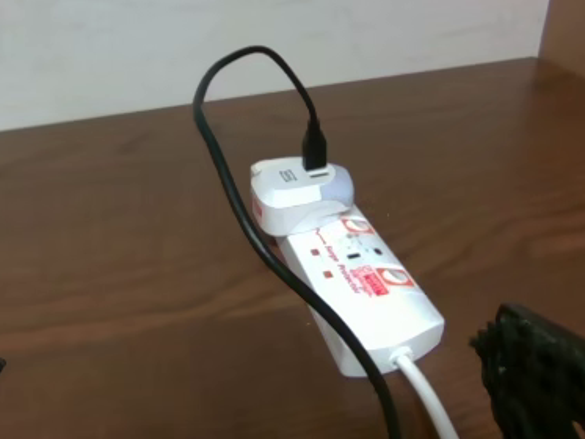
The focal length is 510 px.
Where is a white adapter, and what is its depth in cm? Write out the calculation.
Location: (303, 198)
Endpoints: (253, 200), (352, 190)
Apparent size = sqrt((352 - 253)^2 + (200 - 190)^2) = 100 px
Physical size ≈ 6.9 cm
Distance = focal length * physical size / apparent size = 510 * 6.9 / 100 = 35.2 cm
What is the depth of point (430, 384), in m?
0.268
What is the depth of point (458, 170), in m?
0.439
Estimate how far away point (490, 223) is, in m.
0.377
